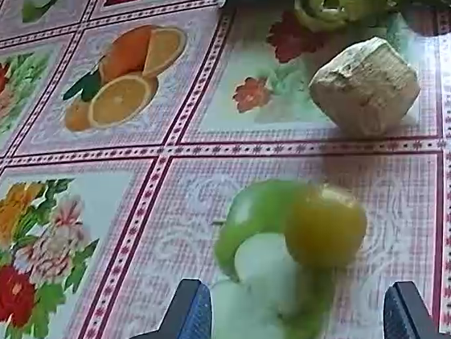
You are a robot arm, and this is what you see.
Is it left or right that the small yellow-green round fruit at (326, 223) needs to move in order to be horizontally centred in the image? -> left
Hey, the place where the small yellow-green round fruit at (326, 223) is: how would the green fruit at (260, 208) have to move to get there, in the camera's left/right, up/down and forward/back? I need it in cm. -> right by 2.3 / down by 0.1 / back by 3.6
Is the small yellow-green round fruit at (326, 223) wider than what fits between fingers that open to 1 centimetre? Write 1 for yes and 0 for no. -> 1
